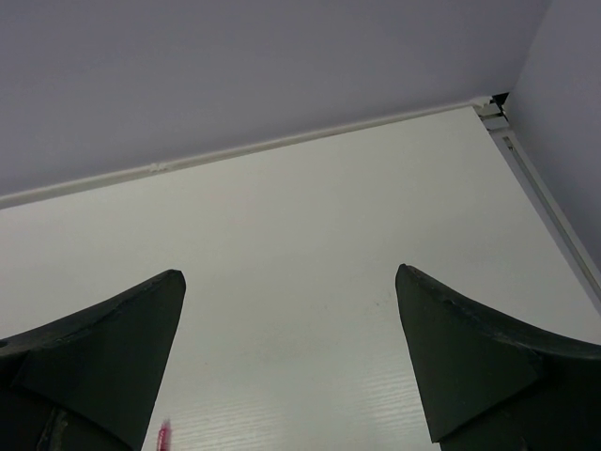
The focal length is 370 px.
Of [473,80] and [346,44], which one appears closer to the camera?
[346,44]

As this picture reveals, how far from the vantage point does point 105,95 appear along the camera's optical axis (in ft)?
1.510

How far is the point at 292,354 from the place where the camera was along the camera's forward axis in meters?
0.399

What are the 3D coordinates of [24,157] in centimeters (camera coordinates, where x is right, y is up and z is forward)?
(-39.3, 10.0, 52.0)

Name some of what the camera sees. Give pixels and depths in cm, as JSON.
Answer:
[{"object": "red pen", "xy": [161, 438], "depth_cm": 37.0}]

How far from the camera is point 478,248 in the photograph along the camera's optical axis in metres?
0.438

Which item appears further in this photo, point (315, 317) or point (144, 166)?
point (144, 166)

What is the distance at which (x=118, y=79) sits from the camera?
17.53 inches

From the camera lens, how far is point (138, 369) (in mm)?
109

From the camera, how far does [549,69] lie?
0.485 metres

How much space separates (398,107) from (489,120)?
136 millimetres

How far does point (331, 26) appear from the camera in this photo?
0.437m

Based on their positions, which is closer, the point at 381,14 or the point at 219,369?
the point at 219,369

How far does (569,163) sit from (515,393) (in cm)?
52.9

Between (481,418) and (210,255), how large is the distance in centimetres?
42.3

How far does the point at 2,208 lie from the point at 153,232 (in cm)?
26.0

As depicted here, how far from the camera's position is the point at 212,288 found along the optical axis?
44.9cm

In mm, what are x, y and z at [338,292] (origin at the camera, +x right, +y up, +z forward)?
(42, -74, 429)
